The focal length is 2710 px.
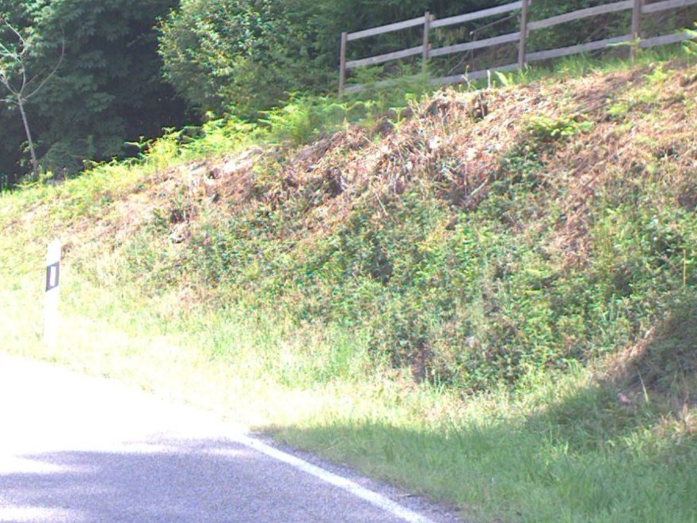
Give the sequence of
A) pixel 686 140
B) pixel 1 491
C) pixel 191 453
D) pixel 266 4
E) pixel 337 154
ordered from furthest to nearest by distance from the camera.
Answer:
pixel 266 4 → pixel 337 154 → pixel 686 140 → pixel 191 453 → pixel 1 491

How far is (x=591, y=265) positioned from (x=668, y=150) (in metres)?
1.33

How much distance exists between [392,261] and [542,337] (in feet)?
18.1

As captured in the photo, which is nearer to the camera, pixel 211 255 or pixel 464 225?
pixel 464 225

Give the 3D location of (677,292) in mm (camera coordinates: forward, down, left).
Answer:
(20082, 222, -2422)

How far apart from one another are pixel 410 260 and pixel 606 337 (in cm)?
577

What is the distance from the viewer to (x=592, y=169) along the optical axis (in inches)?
953

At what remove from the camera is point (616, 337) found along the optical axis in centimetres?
2085

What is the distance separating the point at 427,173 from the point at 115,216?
9797 mm

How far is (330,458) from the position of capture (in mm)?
15924

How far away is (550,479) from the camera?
13.8 metres

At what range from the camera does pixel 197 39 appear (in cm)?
4473

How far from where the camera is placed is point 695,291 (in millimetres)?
19518

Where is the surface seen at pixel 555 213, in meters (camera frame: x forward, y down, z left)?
(24.13, -0.43, -1.84)

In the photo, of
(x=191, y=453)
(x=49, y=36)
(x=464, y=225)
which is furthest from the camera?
(x=49, y=36)

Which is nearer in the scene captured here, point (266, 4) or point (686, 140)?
point (686, 140)

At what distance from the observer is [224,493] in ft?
45.8

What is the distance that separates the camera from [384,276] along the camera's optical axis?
26.8 meters

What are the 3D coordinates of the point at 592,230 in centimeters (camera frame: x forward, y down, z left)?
(2305, -26, -207)

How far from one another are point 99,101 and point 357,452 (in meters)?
38.0

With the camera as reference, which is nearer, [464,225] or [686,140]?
[686,140]

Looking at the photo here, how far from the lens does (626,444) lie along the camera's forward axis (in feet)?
50.1

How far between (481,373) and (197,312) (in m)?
9.10
